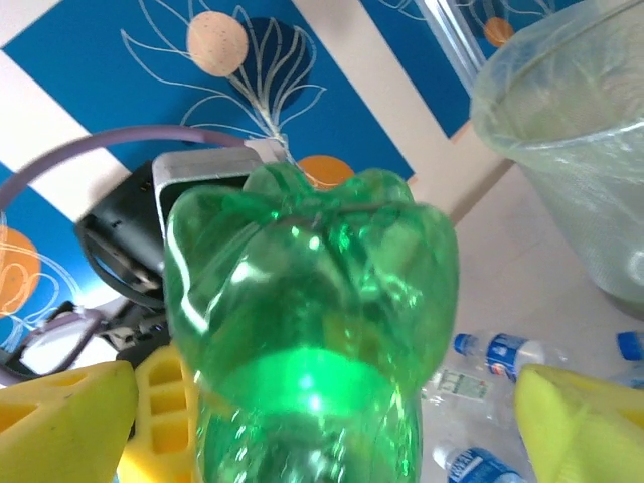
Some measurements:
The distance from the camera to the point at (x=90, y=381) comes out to 79 millimetres.
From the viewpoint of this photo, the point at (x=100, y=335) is 295 millimetres away.
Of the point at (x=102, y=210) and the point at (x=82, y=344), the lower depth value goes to the point at (x=102, y=210).
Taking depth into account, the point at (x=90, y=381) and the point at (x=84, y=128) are 671 millimetres apart.
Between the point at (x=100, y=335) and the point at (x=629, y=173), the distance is 433 millimetres.
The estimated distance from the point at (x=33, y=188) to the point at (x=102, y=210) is 526 millimetres.
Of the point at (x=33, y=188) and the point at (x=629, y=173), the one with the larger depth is the point at (x=33, y=188).
